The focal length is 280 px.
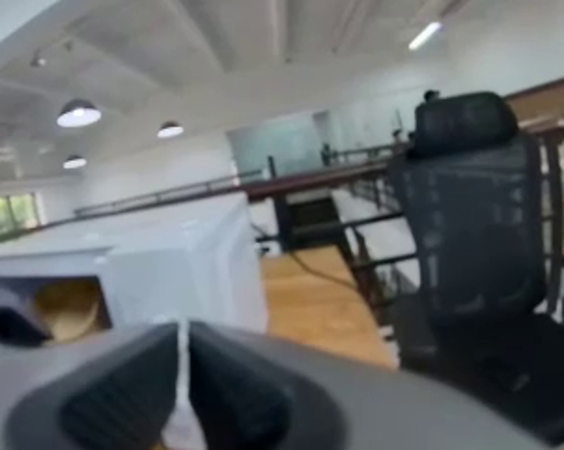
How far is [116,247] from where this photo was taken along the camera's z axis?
0.230 m

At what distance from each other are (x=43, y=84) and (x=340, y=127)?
17.797 feet

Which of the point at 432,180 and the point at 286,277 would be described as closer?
the point at 286,277

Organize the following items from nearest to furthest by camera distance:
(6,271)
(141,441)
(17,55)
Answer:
1. (141,441)
2. (6,271)
3. (17,55)

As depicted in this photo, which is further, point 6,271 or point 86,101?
point 86,101

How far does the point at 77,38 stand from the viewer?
2.430m

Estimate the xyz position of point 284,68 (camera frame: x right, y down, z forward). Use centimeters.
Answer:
(20.1, -305.8, 516.7)

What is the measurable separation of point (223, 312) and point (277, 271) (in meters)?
0.548

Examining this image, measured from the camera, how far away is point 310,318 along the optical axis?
55.5 cm

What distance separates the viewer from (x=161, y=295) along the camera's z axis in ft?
0.720

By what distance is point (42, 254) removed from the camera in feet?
0.809

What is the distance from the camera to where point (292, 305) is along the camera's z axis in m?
0.611

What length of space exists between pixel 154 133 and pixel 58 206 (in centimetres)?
246.4

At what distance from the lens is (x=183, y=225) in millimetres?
292

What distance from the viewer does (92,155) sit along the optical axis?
4.820 m

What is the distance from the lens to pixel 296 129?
5457 millimetres

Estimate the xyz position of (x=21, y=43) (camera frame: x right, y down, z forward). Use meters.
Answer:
(-1.453, -1.057, 0.943)

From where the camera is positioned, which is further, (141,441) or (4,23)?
(4,23)

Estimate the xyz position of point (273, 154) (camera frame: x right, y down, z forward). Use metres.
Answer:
(-0.128, -1.385, 5.516)

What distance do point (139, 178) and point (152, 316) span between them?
558.3 centimetres

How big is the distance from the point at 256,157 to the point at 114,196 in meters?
3.043

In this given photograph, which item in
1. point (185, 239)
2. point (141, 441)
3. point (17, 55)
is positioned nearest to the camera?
point (141, 441)

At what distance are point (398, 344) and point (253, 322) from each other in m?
0.433
